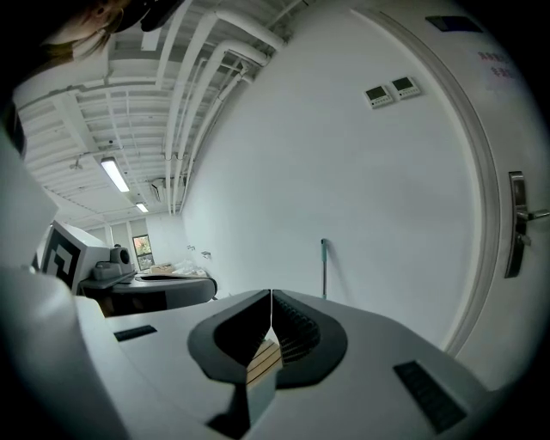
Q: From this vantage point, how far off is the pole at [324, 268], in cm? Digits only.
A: 58.8
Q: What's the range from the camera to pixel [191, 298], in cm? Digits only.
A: 9.5
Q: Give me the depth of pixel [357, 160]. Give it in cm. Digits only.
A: 44.6
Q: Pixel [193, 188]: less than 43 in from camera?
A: no
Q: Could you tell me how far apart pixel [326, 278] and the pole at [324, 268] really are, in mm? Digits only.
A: 67
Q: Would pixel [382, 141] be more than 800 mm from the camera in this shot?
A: no
